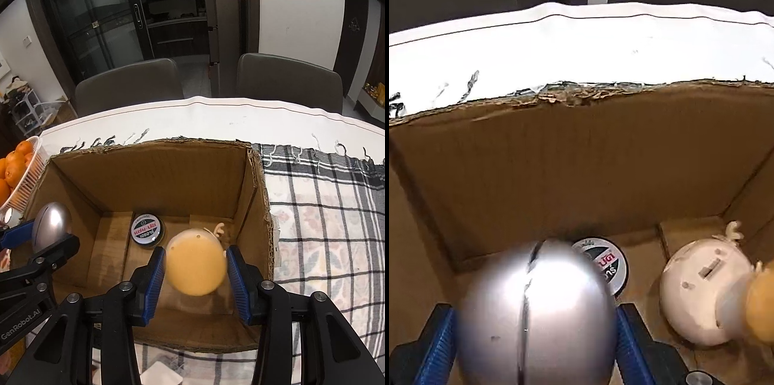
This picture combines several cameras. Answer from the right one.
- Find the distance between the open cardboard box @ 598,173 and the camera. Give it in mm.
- 198 mm.
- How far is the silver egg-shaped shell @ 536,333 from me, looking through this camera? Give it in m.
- 0.093 m.
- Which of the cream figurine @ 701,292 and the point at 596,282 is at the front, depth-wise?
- The point at 596,282.
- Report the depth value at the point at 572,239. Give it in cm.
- 26.1 cm.
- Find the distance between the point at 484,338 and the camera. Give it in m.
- 0.094 m.
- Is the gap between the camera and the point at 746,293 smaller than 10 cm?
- No.
